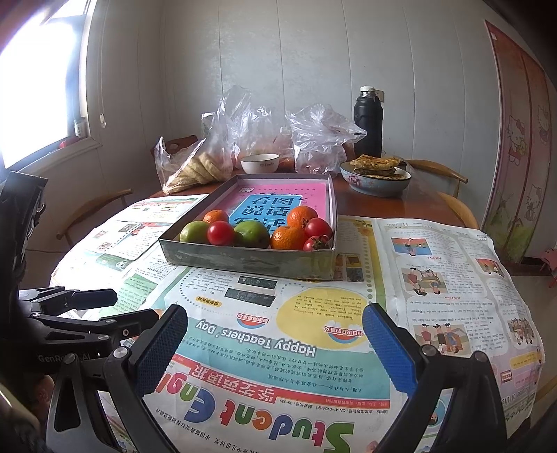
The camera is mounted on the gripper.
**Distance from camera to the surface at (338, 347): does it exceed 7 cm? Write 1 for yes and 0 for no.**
1

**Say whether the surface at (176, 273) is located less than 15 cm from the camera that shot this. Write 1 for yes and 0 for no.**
0

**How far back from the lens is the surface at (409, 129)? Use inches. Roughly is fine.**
Estimated at 38 in.

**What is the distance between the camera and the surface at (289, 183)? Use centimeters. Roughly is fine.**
Estimated at 49 cm.

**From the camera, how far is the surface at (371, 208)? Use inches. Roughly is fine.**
Looks like 15 in.

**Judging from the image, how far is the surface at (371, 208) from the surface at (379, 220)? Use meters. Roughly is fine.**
About 0.05 m apart.

